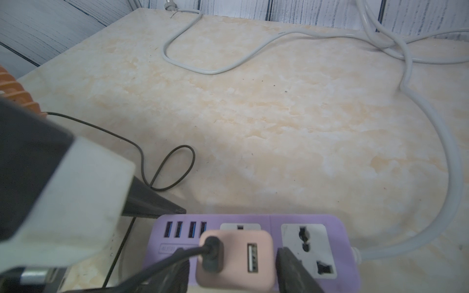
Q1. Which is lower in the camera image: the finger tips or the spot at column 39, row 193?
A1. The finger tips.

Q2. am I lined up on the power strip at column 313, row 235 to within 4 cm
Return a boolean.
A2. False

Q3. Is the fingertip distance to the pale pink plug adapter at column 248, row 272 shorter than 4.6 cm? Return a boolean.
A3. True

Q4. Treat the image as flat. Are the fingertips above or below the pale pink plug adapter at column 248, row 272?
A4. Above.

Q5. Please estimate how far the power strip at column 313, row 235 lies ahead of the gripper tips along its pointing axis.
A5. 1.5 cm.

